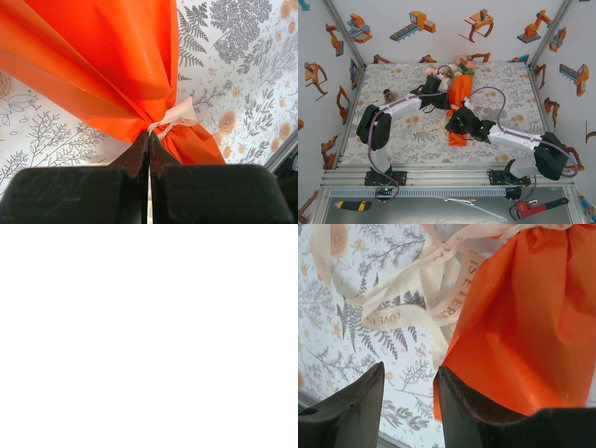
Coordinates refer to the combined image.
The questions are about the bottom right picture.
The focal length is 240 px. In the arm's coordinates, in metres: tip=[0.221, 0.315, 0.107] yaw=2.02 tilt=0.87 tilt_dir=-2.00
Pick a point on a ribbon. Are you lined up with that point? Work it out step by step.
Ribbon: at (400, 311)
Spot straight below the gripper: (442, 355)
Offset right in the picture ≈ -0.085 m
Offset up in the picture ≈ 0.023 m
Picture right, in the arm's axes = (cos(yaw), sin(yaw)) = (cos(2.02), sin(2.02)) = (-0.434, 0.901)
Picture up, in the arm's axes = (-sin(yaw), cos(yaw)) = (-0.901, -0.434)
Move = offset right * picture right + offset up * picture up = -0.085 * (-0.434, 0.901) + 0.023 * (-0.901, -0.434) = (0.016, -0.087) m
Target = tip + move = (0.221, 0.315) + (0.016, -0.087) = (0.237, 0.228) m
Length of the move = sqrt(0.016^2 + (-0.087)^2) = 0.088 m
Lined up (within 0.02 m)? 0.088 >= 0.02, so no
